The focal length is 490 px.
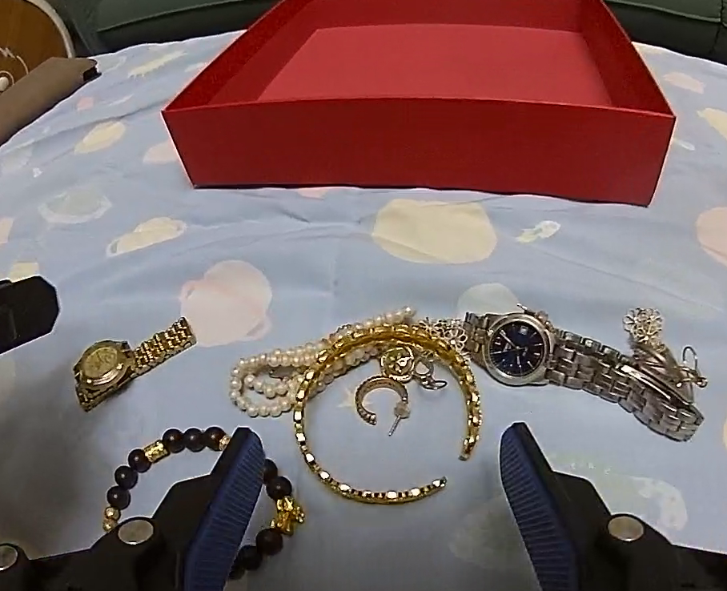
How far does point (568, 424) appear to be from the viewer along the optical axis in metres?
0.144

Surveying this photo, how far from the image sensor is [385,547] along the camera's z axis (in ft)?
0.418

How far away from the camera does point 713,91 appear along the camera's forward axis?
26.8 centimetres

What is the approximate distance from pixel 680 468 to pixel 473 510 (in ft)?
0.226

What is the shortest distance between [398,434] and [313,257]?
8.6cm

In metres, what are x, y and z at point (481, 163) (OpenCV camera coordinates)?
(0.051, -0.058, 0.207)

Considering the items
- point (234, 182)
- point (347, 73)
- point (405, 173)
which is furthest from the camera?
point (347, 73)

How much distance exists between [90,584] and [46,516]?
11.8cm

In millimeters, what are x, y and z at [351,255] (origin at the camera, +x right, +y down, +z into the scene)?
(-5, -16, 202)

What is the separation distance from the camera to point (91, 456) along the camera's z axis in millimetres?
158

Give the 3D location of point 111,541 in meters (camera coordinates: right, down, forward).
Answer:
(-0.044, 0.043, 0.070)

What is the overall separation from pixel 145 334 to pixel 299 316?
0.223 feet

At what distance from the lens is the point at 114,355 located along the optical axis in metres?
0.175

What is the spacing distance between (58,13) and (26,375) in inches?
48.23

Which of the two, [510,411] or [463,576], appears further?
[510,411]

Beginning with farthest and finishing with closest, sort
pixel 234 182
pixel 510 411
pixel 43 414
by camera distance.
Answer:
pixel 234 182
pixel 43 414
pixel 510 411

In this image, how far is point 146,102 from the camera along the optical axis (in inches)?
13.75

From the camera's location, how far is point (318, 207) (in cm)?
22.7

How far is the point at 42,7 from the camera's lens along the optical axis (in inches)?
34.12

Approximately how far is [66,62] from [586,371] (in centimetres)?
60.7

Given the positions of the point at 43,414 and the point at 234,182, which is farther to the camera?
the point at 234,182

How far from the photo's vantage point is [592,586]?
0.063 meters

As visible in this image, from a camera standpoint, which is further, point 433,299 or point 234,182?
point 234,182
